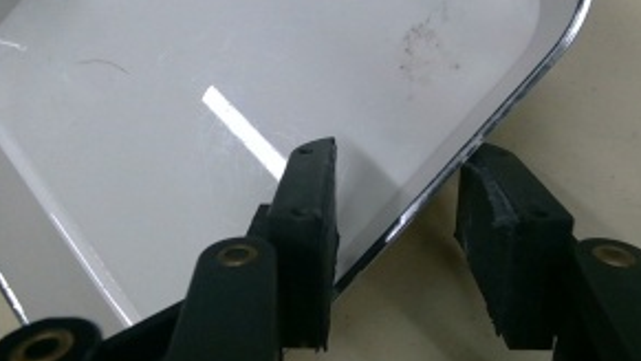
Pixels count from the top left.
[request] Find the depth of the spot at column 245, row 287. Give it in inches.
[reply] 2.5
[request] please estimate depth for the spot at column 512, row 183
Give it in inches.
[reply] 3.0
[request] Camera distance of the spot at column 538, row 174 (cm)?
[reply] 11.2
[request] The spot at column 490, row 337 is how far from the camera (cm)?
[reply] 10.7
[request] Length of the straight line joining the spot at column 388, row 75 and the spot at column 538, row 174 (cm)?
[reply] 4.6
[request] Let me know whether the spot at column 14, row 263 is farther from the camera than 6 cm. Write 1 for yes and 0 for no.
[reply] 1
